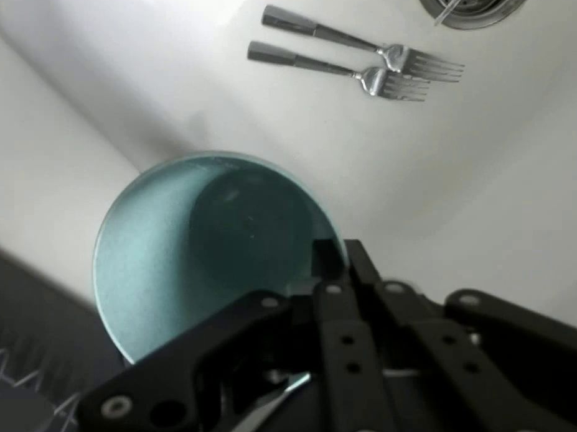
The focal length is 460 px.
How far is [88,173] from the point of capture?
33.6 cm

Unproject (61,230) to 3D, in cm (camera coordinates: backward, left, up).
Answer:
(-34.8, 17.8, -1.1)

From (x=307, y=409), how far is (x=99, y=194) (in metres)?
0.296

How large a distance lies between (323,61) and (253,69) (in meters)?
0.074

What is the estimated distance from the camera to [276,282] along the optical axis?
0.232 metres

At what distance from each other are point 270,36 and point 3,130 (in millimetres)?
275

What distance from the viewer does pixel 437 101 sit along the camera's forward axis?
0.478 m

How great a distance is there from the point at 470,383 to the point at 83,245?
327 millimetres

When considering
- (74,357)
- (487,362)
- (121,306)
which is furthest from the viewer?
(74,357)

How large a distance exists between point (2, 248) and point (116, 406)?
339 mm

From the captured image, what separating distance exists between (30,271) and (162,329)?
23.1 cm

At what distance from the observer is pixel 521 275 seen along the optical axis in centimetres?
48.1

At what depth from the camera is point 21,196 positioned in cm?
34.6

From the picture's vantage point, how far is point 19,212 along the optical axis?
0.349 meters

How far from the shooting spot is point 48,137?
0.334 m

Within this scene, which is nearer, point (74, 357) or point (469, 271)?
point (74, 357)

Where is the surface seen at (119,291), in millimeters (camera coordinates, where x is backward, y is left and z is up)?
(-174, 66, -29)

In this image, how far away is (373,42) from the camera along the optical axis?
1.561ft

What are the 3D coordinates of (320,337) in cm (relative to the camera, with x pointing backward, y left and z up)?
(-10.0, -0.7, -2.7)

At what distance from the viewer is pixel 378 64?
478 mm

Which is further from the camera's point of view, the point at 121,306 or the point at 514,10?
the point at 514,10

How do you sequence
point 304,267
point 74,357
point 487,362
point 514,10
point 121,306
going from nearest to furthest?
point 487,362 < point 121,306 < point 304,267 < point 74,357 < point 514,10

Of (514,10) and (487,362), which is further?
(514,10)
